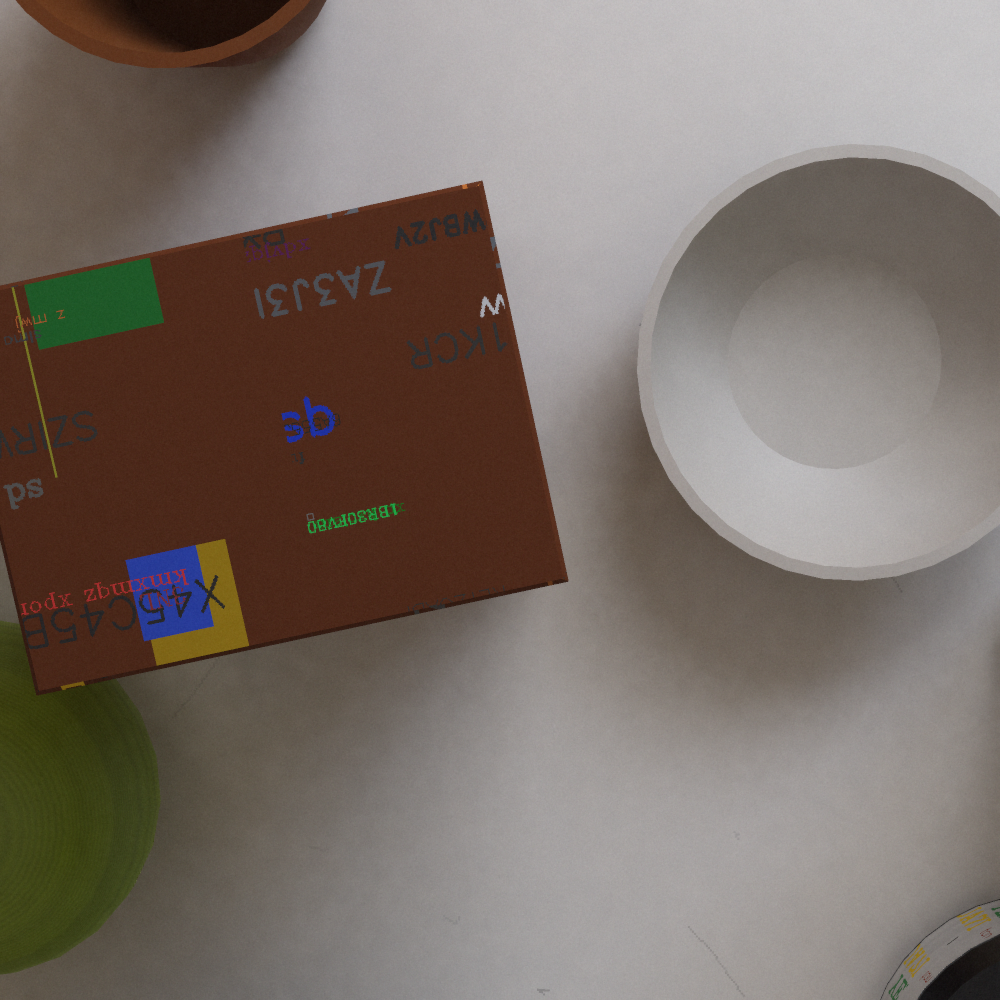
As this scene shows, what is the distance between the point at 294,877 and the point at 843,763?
139mm

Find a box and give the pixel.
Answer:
(267, 440)

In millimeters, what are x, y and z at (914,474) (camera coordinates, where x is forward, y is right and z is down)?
(534, 99, -6)

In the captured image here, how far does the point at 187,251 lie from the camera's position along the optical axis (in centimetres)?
36.9

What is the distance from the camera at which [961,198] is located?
50.9 centimetres

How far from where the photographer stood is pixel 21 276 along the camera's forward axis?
541 mm

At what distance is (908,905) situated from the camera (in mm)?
552

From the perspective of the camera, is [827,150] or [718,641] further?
[718,641]

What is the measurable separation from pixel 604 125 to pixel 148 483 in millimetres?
206

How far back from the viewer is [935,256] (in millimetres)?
529

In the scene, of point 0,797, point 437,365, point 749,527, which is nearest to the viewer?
point 437,365

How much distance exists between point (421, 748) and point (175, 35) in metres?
0.183

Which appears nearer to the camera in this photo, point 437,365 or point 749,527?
point 437,365

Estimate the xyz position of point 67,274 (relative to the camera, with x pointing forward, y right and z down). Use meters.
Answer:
(0.369, -0.072, -0.037)

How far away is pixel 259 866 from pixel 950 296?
0.218m

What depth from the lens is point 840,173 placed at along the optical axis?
51.3 cm

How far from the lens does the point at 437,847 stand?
551mm

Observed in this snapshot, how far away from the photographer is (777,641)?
547 millimetres
